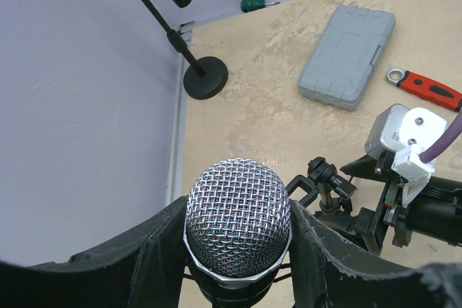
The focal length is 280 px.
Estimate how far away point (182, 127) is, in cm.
63.3
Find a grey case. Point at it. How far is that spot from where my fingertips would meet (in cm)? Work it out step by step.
Where the fingertips would meet: pixel (240, 203), depth ~ 14.8 cm
Grey case: pixel (339, 68), depth ~ 49.9 cm
Forward = object depth - fingertip depth = 49.9 - 14.8 = 35.1 cm
Right of the fingertips ~ 15.9 cm
Down from the fingertips ~ -18.5 cm
Total distance = sqrt(forward**2 + right**2 + down**2) = sqrt(35.1**2 + 15.9**2 + (-18.5)**2) = 42.7 cm
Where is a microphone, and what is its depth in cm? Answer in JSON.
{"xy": [236, 236], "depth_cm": 11.3}
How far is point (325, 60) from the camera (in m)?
0.513
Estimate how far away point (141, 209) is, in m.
0.549
